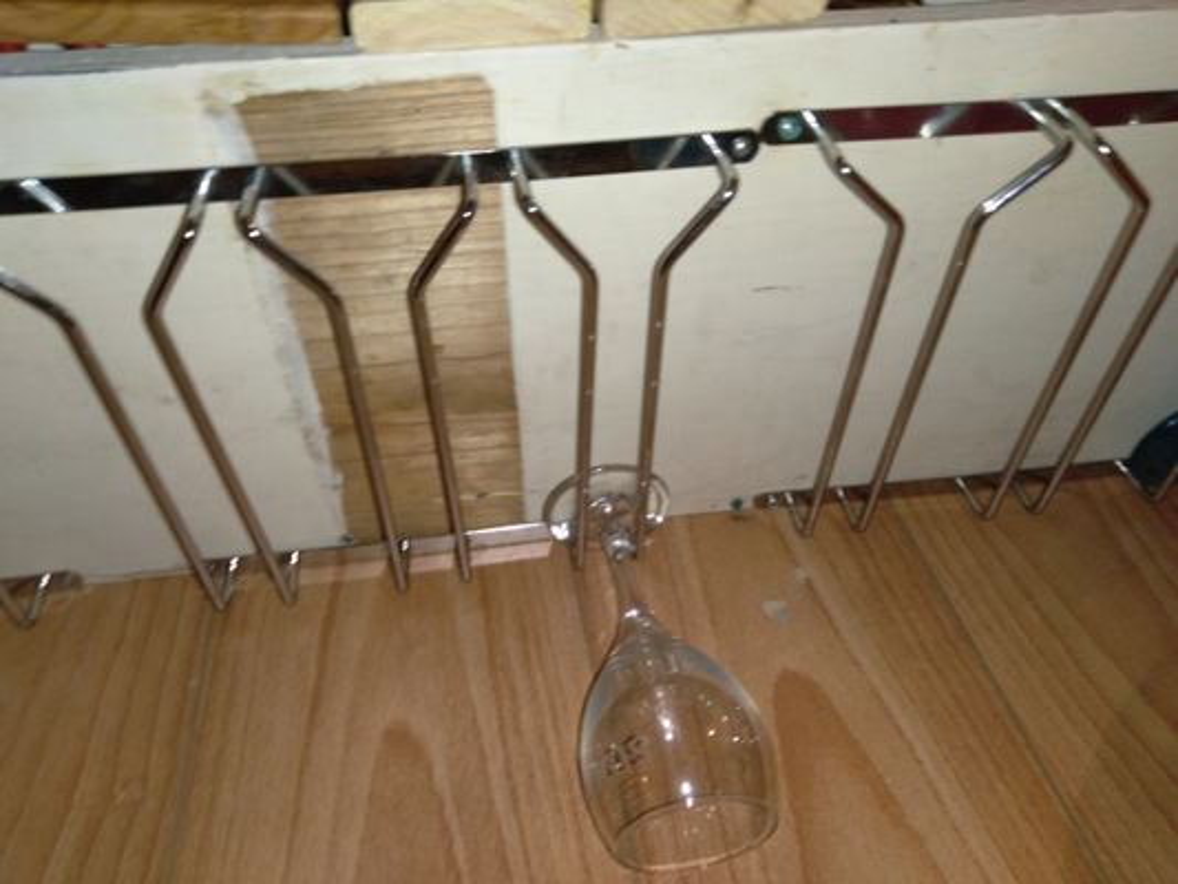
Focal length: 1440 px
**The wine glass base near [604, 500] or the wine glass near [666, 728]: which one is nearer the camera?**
wine glass

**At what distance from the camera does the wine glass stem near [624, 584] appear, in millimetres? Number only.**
717

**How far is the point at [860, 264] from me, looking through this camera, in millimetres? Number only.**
650

